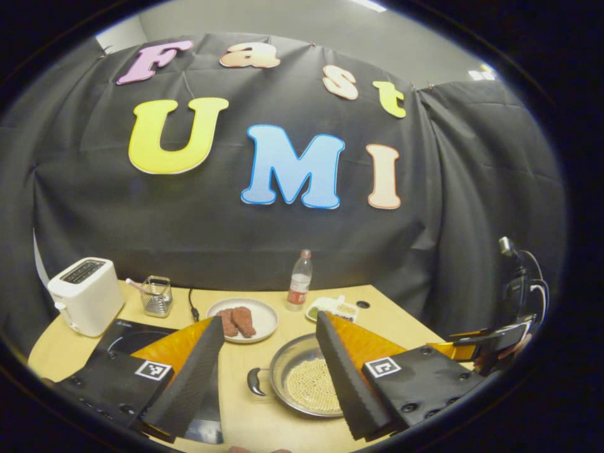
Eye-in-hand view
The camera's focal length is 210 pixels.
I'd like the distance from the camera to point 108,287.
Approximately 33.1 cm
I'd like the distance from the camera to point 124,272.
Approximately 52.8 cm
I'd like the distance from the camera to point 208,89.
Approximately 50.8 cm
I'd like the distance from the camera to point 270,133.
Approximately 60.4 cm
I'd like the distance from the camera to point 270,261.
Approximately 70.6 cm
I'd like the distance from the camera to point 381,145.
Approximately 76.5 cm
